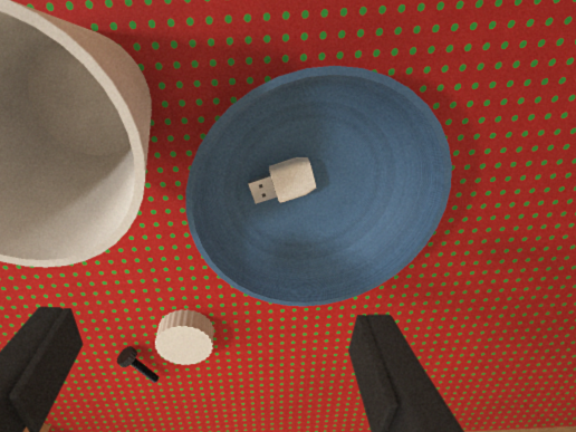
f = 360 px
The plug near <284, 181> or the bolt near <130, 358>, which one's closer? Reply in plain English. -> That's the plug.
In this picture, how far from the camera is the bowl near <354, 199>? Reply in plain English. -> 0.202 m from the camera.
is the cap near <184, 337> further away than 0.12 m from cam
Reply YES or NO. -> YES
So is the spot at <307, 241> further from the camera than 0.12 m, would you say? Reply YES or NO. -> YES
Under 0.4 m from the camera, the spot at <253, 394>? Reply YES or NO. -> YES
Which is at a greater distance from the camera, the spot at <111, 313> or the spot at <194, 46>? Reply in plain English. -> I'd go with the spot at <111, 313>.
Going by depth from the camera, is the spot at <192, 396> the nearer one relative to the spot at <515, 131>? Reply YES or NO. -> NO
